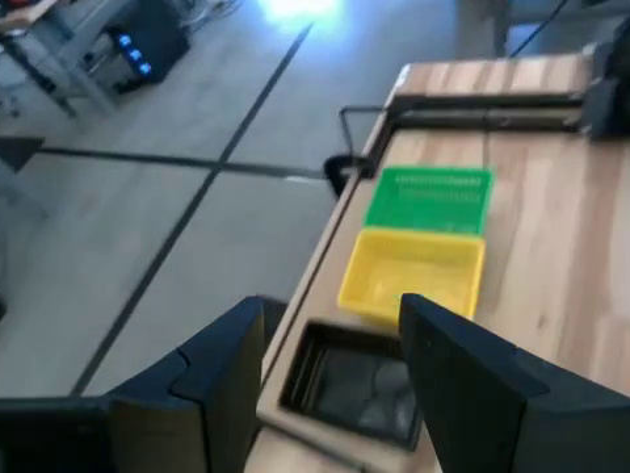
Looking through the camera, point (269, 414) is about 54.6 cm away.
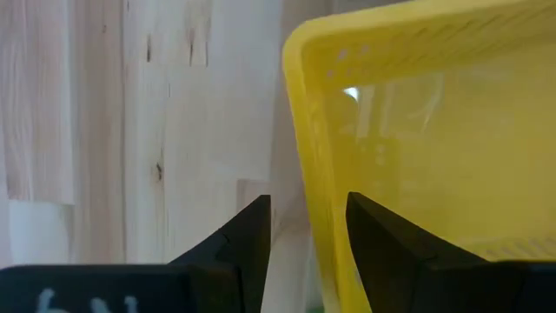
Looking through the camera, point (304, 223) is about 19.5 cm away.
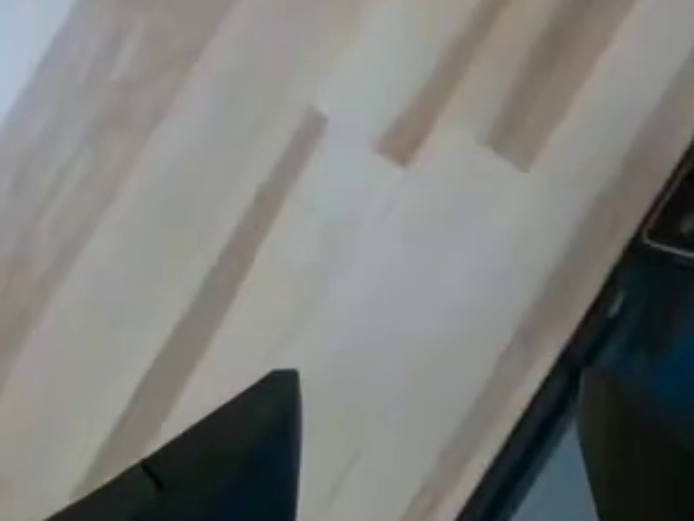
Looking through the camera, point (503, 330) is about 31.4 cm away.
